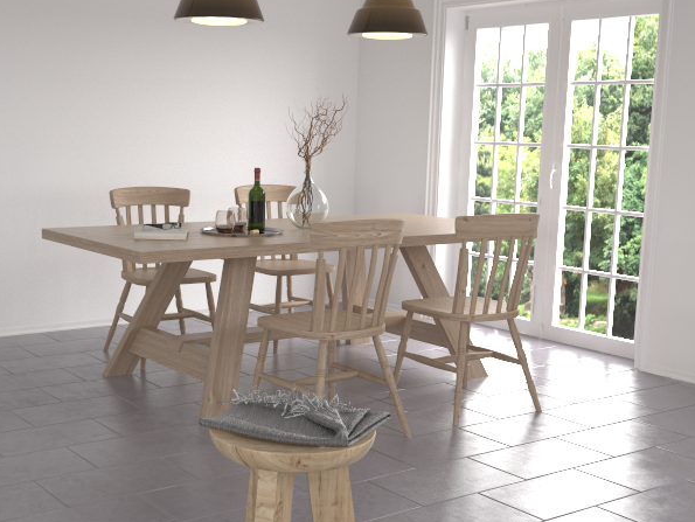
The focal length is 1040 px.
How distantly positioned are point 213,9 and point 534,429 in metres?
2.27

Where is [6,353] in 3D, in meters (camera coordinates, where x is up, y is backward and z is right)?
(-0.50, -5.49, -1.84)

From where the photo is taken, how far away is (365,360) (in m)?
5.63

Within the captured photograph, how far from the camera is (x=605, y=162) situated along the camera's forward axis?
19.7ft

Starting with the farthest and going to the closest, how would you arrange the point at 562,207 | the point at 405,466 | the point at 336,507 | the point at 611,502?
1. the point at 562,207
2. the point at 405,466
3. the point at 611,502
4. the point at 336,507

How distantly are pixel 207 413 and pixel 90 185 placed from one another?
234cm

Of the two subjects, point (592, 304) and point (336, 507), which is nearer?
point (336, 507)

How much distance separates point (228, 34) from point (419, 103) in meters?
1.32

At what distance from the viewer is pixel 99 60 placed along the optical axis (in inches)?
240

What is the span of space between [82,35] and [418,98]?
2.20 metres

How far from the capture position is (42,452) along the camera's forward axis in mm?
3862

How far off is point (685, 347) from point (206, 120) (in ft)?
10.4

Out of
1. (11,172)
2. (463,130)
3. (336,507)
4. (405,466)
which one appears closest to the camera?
(336,507)

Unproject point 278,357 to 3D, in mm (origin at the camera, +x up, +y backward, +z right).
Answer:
(-527, -5608, -375)

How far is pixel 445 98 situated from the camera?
6.75m

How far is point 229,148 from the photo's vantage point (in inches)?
265

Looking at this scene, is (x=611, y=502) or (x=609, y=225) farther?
(x=609, y=225)

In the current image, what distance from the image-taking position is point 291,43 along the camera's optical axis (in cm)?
695

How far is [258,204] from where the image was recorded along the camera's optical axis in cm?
484

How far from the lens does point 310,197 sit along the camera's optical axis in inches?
197

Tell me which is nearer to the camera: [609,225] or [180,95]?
[609,225]

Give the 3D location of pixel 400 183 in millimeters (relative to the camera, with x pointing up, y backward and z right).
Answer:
(518, -7046, 351)

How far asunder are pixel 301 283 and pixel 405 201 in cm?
93
